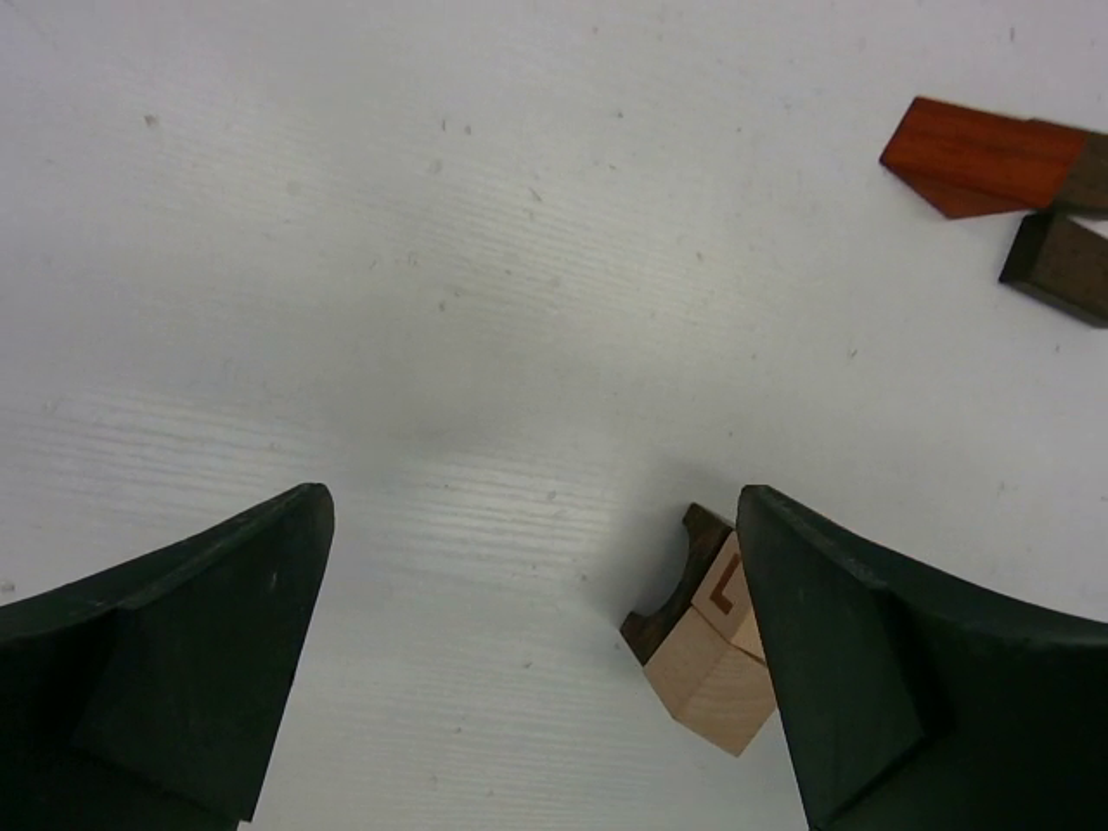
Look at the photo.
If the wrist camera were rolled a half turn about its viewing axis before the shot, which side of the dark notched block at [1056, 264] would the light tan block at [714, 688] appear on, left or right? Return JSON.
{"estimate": "right"}
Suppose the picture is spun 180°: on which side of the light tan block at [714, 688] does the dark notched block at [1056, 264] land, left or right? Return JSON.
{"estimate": "left"}
